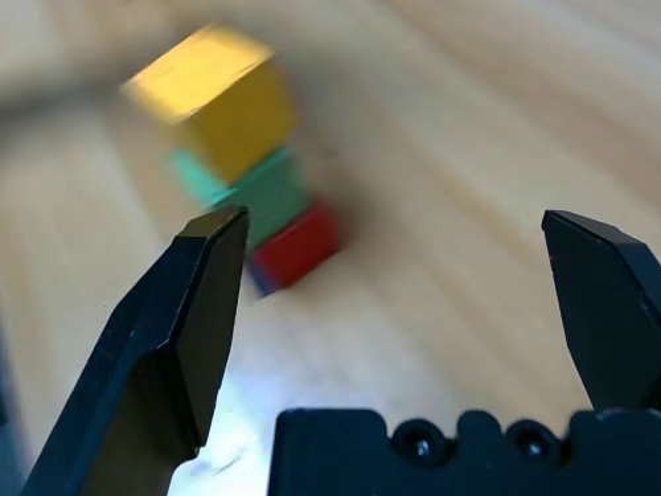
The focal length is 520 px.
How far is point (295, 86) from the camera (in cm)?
36.5
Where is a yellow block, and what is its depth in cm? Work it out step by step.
Location: (217, 89)
Opposite edges: (176, 48), (275, 147)
Size in the image = √((275 − 176)² + (147 − 48)²) = 140 px
Actual size ≈ 5.5 cm
Depth = focal length × actual size ÷ size in the image = 520 × 5.5 ÷ 140 = 20.4 cm
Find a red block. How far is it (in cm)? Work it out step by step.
Location: (294, 253)
Opposite edges: (264, 275), (333, 221)
Size in the image = √((333 − 264)² + (275 − 221)²) = 88 px
Actual size ≈ 4.3 cm
Depth = focal length × actual size ÷ size in the image = 520 × 4.3 ÷ 88 = 25.4 cm
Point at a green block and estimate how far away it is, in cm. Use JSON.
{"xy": [272, 193], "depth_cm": 22.5}
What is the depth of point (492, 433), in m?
0.061
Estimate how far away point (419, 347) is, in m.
0.238
